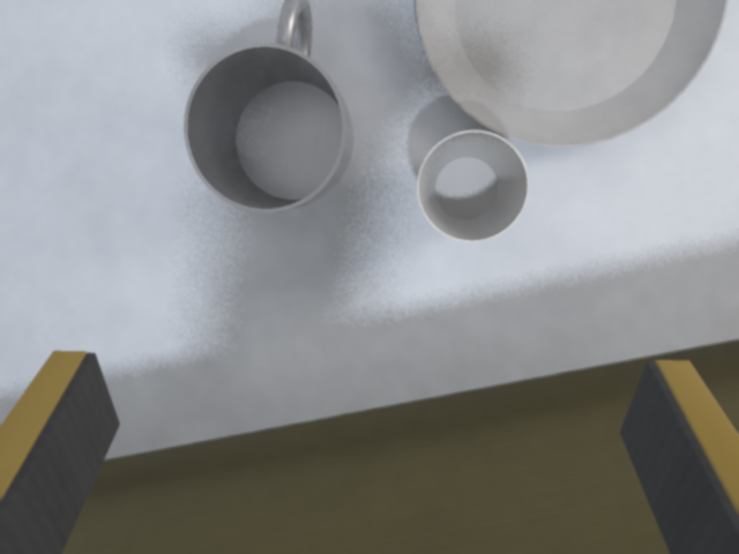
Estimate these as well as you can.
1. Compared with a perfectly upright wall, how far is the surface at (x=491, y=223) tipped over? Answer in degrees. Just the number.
11
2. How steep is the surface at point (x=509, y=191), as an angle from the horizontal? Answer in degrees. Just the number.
78
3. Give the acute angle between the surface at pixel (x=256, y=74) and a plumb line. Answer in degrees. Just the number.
6
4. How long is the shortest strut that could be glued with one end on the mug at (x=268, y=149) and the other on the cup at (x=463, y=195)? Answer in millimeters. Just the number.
41
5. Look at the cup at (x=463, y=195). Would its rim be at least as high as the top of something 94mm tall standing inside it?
no
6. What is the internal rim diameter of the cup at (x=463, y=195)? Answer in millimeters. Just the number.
57
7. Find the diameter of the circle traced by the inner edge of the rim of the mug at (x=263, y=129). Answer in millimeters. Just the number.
84
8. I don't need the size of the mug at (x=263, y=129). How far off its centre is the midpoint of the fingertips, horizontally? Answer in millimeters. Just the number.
106
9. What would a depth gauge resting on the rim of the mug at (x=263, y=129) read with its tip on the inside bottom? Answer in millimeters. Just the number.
66
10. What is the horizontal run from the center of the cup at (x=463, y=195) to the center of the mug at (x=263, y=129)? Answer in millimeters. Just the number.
115
